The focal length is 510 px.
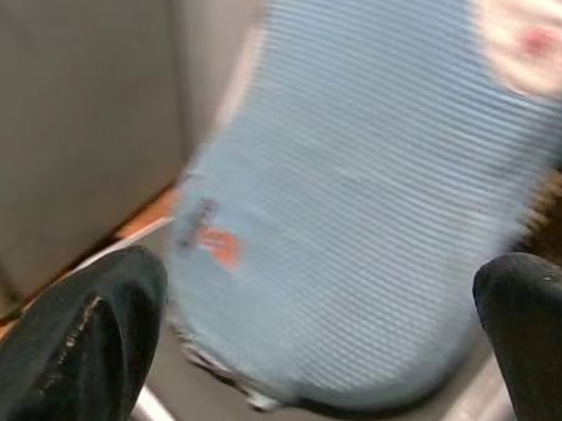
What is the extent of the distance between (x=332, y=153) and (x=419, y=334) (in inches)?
6.06

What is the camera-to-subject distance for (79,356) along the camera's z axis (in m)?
0.064

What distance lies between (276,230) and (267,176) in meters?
0.048

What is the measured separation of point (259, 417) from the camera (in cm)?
42.4

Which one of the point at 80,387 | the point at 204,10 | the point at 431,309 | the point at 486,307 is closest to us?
the point at 80,387

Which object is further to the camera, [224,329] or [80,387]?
[224,329]

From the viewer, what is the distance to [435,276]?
1.167 ft

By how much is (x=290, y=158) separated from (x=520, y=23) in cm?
19.2

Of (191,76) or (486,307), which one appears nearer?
(486,307)

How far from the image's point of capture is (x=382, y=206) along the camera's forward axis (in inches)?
14.88

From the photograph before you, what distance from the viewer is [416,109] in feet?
1.247

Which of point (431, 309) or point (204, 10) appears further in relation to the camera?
point (204, 10)

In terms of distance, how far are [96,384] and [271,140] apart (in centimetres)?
37.6

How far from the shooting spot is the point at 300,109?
42.6cm

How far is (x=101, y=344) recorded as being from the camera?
0.071 m

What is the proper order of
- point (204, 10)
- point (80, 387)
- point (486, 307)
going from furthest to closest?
point (204, 10) > point (486, 307) > point (80, 387)

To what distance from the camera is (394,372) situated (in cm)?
35.8

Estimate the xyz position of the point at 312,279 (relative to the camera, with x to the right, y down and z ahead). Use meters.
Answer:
(0.025, 0.054, 0.391)

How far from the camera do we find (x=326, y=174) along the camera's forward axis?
15.88 inches

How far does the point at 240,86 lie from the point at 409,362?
0.915 ft

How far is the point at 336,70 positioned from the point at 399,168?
0.326 ft

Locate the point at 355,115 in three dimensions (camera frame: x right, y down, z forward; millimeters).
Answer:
(59, -74, 401)

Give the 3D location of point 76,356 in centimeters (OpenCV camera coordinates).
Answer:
(-2.7, 1.9, 6.4)
